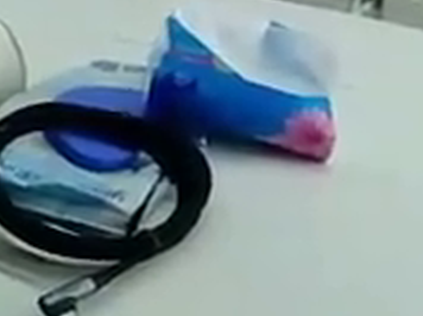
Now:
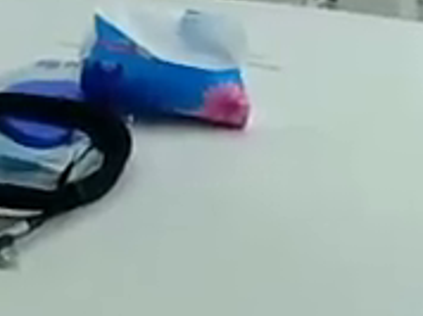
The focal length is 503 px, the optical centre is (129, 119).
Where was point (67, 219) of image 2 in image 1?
[140, 274]
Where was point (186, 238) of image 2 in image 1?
[278, 307]
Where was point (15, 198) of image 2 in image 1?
[76, 244]
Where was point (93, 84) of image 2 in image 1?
[162, 99]
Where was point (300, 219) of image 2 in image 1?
[399, 287]
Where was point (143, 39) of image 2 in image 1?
[226, 53]
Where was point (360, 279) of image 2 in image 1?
out of view
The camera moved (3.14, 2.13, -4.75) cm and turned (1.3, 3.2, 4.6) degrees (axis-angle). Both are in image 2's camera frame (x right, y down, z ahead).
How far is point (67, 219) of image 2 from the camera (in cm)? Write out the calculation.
Match in image 1: (140, 274)
Lens distortion: too large to triangulate
Estimated depth ≈ 27.1 cm
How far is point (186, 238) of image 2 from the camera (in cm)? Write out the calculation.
Match in image 1: (278, 307)
Lens distortion: too large to triangulate
Estimated depth ≈ 25.2 cm
